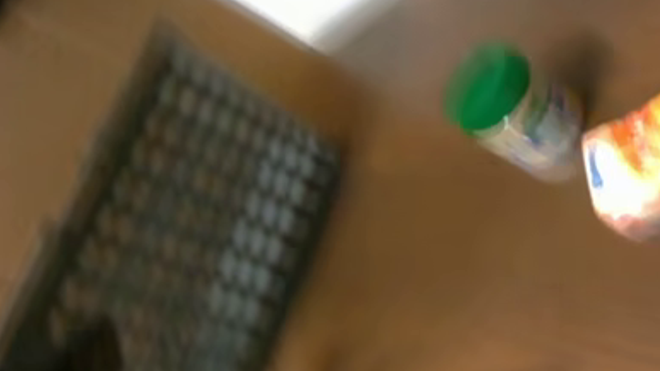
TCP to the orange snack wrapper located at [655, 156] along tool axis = 19.5 cm
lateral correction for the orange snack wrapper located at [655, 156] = right
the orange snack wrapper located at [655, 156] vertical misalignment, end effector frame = down: 5.8 cm
